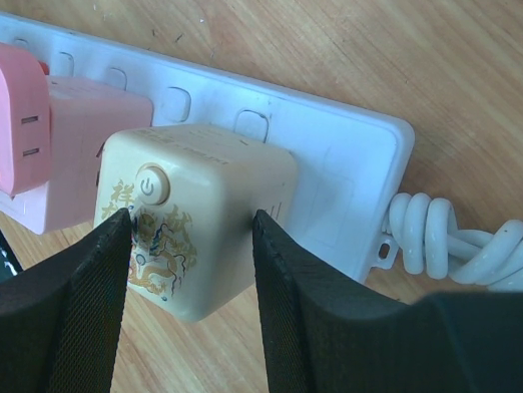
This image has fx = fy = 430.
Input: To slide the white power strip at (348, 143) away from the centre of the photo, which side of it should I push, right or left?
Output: left
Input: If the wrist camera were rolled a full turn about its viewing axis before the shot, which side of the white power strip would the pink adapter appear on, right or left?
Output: left
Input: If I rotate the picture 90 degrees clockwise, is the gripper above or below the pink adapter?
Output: below
